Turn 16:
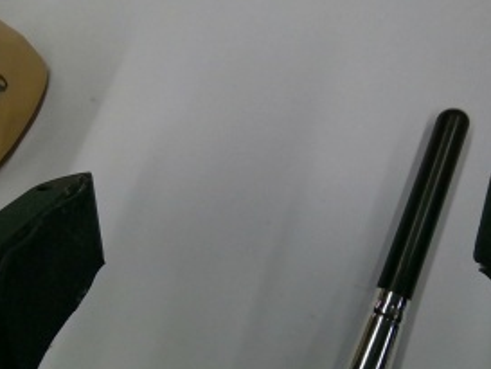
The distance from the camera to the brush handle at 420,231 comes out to 0.135 meters.
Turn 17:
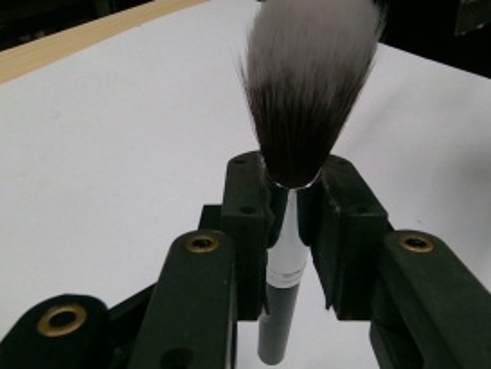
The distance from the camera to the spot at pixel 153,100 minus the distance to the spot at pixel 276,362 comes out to 0.201 meters.
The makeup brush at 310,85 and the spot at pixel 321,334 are 0.183 meters apart.
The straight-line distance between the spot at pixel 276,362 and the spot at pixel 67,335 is 0.133 meters.
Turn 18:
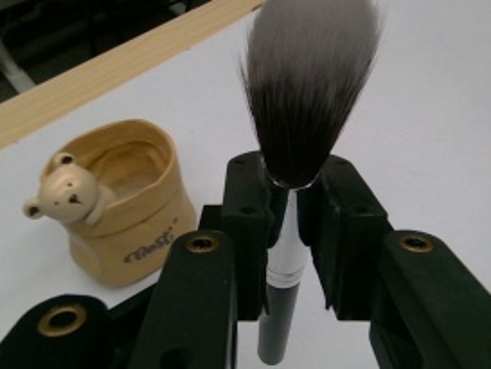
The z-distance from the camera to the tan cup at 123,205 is 0.208 meters.
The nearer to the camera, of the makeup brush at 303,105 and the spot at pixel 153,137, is the makeup brush at 303,105.
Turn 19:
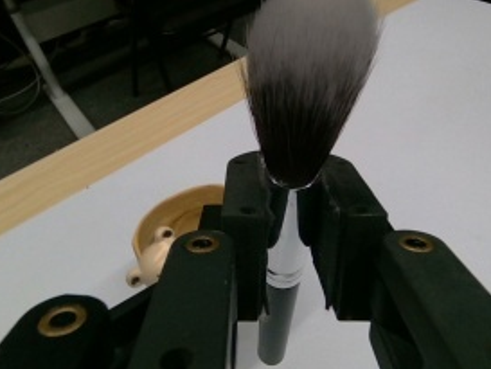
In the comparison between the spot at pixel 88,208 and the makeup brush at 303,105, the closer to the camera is the makeup brush at 303,105.
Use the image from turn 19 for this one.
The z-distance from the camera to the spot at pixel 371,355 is 0.249 meters.
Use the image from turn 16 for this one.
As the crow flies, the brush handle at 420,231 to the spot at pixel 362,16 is 0.102 meters.
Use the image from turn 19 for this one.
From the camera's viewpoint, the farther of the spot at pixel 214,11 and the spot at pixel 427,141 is the spot at pixel 214,11.
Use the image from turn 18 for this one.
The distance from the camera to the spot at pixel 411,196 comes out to 0.286 meters.
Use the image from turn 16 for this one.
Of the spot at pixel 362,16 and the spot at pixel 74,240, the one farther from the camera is the spot at pixel 362,16.
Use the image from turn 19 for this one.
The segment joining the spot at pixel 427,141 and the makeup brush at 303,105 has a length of 0.351 meters.
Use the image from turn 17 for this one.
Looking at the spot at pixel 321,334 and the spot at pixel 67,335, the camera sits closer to the spot at pixel 67,335.
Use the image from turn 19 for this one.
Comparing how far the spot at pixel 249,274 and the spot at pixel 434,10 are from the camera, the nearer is the spot at pixel 249,274.
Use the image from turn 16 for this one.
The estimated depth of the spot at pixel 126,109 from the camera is 0.186 meters.
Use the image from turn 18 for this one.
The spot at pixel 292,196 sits 0.096 meters from the camera.
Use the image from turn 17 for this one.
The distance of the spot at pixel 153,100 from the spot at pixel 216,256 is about 0.325 meters.
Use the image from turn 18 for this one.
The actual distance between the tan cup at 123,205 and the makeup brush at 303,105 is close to 0.158 meters.
